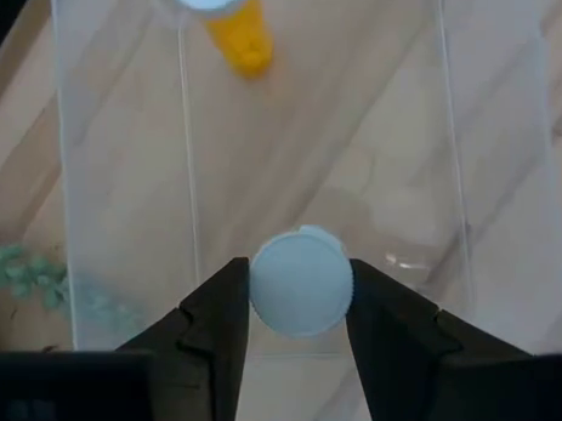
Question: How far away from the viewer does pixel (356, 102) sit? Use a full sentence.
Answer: From where the picture was taken, pixel (356, 102) is about 6.9 in away.

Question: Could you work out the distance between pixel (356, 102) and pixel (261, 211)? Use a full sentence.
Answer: Going straight from pixel (356, 102) to pixel (261, 211) covers 2.5 in.

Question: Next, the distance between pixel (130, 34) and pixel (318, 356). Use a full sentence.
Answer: The actual distance between pixel (130, 34) and pixel (318, 356) is close to 6.9 in.

